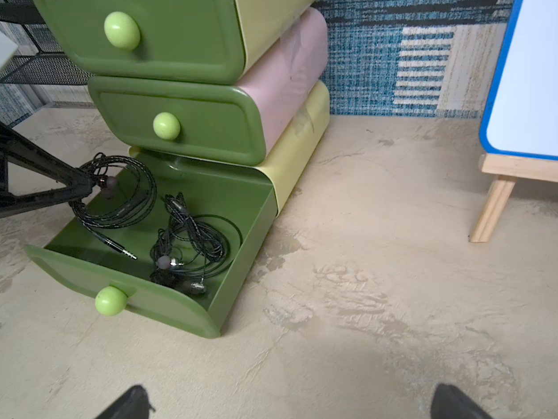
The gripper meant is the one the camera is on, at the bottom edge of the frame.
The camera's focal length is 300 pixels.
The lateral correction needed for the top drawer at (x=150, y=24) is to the left.
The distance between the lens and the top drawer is 23.1 cm.
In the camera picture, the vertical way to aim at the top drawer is up.
